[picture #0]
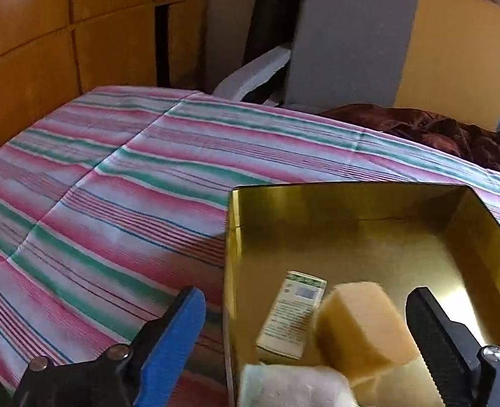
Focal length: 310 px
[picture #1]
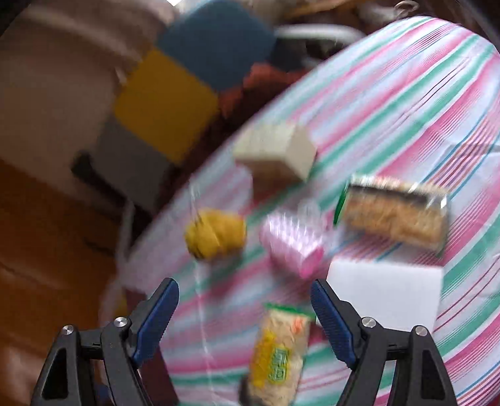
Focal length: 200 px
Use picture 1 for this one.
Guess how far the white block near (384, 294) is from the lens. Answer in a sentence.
It's about 10.9 centimeters away.
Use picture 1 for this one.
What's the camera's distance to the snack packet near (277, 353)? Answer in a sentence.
It's roughly 13.7 centimeters from the lens.
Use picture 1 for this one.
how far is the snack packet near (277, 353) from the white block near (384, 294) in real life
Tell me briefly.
Looks like 10.0 centimeters.
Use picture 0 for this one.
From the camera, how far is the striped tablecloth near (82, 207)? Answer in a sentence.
It's about 34.5 centimeters away.
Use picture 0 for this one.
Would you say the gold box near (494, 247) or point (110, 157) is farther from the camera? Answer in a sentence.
The farther one is point (110, 157).
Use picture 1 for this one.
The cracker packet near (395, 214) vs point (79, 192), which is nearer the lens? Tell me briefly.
Should be the cracker packet near (395, 214).
